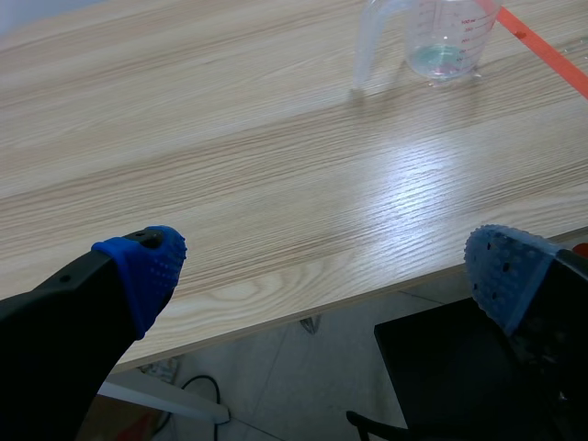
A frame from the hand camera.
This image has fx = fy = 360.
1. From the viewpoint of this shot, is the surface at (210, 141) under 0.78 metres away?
Yes
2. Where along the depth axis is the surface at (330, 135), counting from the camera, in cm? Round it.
34 centimetres
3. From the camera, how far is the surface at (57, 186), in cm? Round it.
36 centimetres
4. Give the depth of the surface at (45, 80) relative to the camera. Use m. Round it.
0.46 metres
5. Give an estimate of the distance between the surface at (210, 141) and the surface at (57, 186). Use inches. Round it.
6 inches
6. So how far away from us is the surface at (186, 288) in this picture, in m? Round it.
0.28 metres
